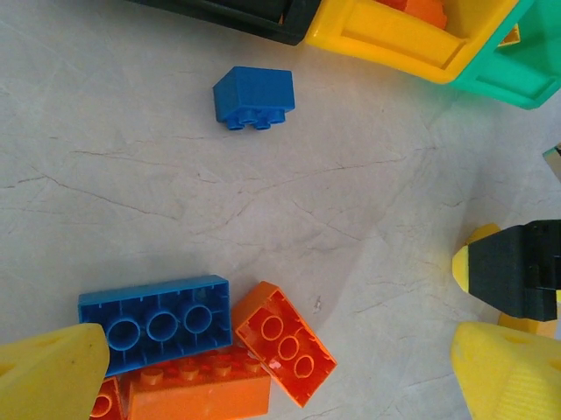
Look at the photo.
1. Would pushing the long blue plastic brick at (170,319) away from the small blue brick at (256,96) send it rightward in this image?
No
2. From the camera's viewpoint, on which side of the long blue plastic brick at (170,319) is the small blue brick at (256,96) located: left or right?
Right
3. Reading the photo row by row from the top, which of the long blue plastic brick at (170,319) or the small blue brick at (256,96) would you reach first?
The small blue brick
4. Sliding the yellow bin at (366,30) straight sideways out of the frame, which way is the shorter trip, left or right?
Right
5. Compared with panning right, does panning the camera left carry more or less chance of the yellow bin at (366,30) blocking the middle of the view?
Less
